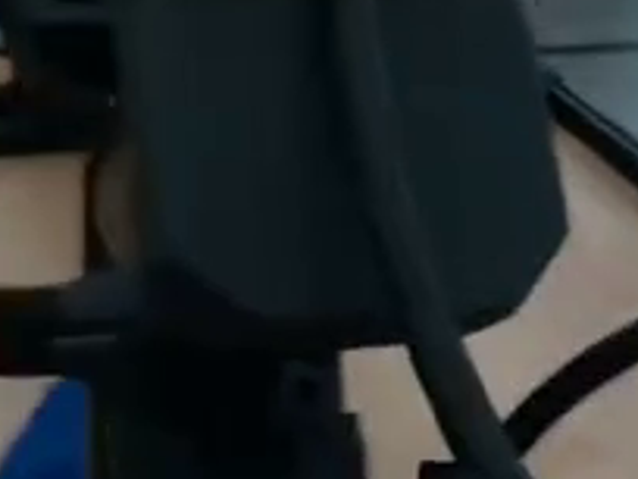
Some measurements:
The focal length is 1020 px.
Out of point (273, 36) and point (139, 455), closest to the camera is point (273, 36).
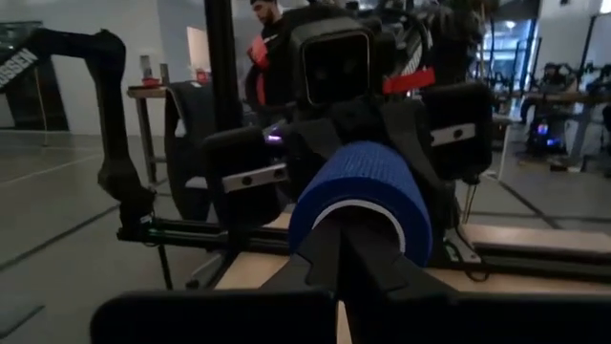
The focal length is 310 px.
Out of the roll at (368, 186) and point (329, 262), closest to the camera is point (329, 262).
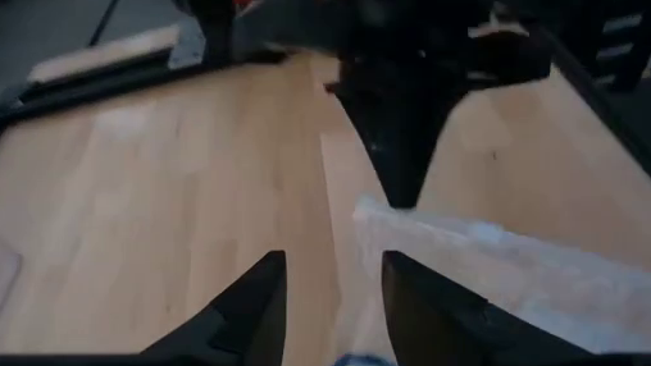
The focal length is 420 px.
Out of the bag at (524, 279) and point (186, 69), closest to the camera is the bag at (524, 279).
